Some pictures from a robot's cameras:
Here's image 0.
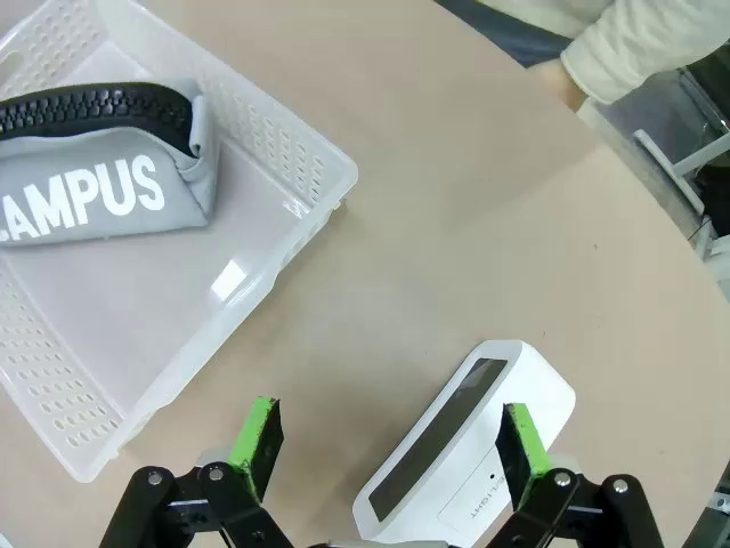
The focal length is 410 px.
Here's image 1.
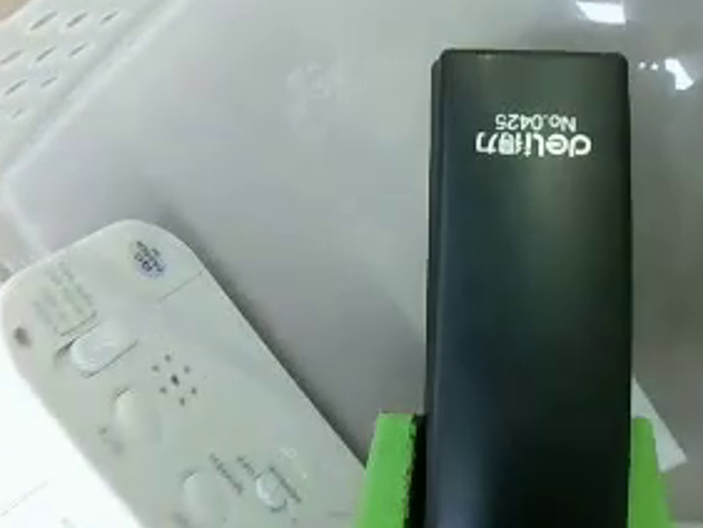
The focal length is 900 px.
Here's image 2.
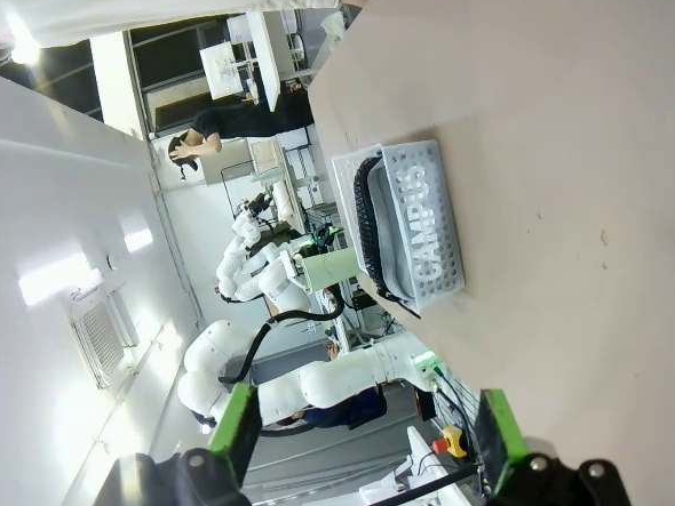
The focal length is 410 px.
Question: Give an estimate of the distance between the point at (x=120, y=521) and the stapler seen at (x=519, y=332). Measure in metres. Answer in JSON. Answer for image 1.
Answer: {"estimate_m": 0.091}

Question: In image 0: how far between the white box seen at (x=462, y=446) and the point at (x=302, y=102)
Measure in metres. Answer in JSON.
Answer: {"estimate_m": 0.253}

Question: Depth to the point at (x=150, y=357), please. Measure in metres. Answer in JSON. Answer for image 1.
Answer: {"estimate_m": 0.190}

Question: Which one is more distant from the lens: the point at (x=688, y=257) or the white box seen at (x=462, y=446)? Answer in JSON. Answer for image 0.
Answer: {"estimate": "point at (x=688, y=257)"}

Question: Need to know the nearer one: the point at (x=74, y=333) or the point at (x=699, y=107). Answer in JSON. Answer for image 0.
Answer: {"estimate": "point at (x=74, y=333)"}

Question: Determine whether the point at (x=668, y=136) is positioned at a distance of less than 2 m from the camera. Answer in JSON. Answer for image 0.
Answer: {"estimate": true}

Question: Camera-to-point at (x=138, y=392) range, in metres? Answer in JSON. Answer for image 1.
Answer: {"estimate_m": 0.181}

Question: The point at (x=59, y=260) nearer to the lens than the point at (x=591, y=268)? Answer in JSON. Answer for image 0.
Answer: {"estimate": true}

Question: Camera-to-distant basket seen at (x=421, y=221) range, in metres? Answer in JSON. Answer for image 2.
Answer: {"estimate_m": 0.485}

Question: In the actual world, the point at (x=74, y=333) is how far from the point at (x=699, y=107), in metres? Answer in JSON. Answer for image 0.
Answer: {"estimate_m": 2.375}

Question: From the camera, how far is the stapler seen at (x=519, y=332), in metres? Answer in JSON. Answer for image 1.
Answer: {"estimate_m": 0.117}

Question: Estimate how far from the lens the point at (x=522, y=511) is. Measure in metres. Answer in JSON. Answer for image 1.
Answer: {"estimate_m": 0.114}

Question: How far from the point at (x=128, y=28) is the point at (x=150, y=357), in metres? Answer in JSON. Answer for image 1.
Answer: {"estimate_m": 0.080}

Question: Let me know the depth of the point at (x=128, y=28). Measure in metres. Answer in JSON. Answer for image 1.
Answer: {"estimate_m": 0.211}

